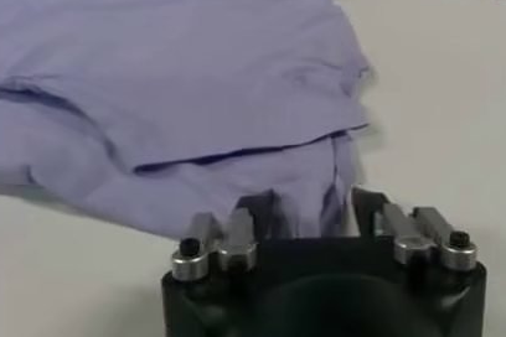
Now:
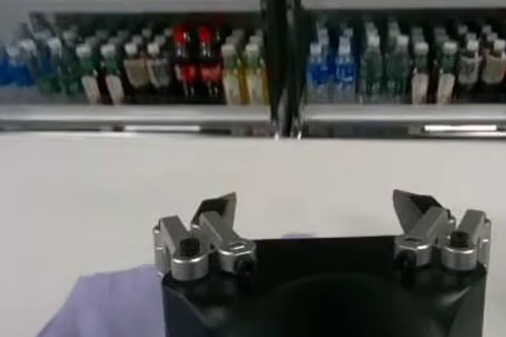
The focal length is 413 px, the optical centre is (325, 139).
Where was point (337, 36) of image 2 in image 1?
out of view
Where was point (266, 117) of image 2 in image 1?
hidden
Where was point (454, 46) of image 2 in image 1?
out of view
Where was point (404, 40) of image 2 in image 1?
out of view
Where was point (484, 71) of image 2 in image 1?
out of view
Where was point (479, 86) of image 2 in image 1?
hidden
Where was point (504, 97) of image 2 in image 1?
hidden
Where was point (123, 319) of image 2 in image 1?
[165, 12]
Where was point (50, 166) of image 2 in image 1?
out of view
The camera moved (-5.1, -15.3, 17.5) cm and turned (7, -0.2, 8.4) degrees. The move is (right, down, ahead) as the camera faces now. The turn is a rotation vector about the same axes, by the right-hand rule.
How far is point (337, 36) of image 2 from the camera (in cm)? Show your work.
In image 1: out of view, so can't triangulate
Depth ≈ 127.2 cm
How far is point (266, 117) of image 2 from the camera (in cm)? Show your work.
In image 1: hidden, so can't triangulate
Depth ≈ 121.8 cm
